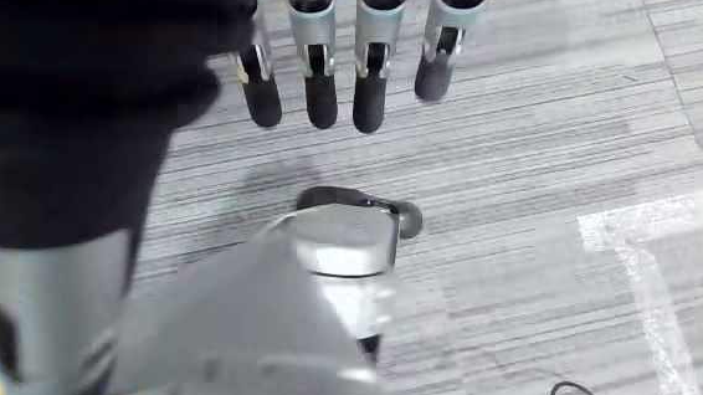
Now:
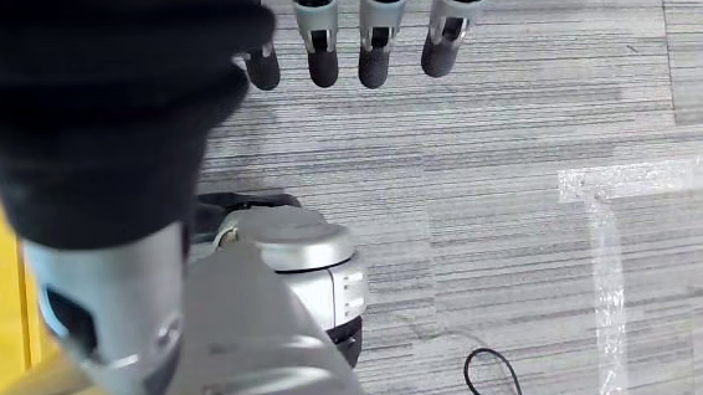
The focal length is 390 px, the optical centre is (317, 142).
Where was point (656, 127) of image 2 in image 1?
[678, 155]
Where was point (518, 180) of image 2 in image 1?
[534, 233]
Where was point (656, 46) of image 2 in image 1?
[656, 72]
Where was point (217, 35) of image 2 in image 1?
on the gripper
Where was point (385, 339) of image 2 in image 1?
out of view
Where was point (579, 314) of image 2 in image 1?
[639, 382]
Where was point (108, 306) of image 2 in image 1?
on the gripper
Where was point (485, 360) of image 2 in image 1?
out of view
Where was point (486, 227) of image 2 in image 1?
[507, 290]
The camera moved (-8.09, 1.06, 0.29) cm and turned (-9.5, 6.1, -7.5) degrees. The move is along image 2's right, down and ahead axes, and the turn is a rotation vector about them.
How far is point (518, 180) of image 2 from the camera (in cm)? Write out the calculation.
Match in image 1: (534, 233)
Lens distortion: small
Without the rotation = (534, 233) rotated by (9.5, -6.1, 7.5) degrees = (469, 187)
Disparity in x = 469 - 518 = -49 px
Pixels from centre = 469 - 317 = 152 px
Depth = (focal length · move right - pixels from centre · move ahead) / disparity = (390 · (-8.09) - 152 · 0.29) / (-49) = (-3155.1 - 44.08) / (-49) = -3199.18 / (-49) = 65.3 cm
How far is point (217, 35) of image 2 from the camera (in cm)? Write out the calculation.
Match in image 1: it moves with the camera, so can't triangulate
Estimated depth ≈ 6.2 cm
